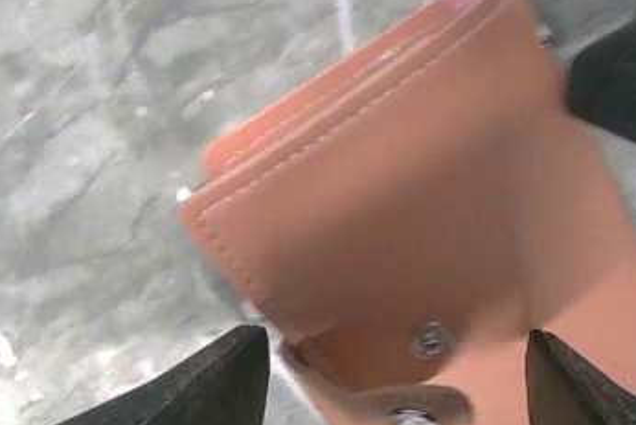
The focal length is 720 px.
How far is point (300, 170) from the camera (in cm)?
13.0
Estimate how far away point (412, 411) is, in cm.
15.2
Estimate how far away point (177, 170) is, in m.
0.142
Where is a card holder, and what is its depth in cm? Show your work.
Location: (416, 212)
Opposite edges: (290, 361), (604, 160)
Size in pixels = √((604 − 290)² + (361 − 160)²) = 373 px
Real size ≈ 7.6 cm
Depth = focal length × real size / size in pixels = 720 × 7.6 / 373 = 14.7 cm
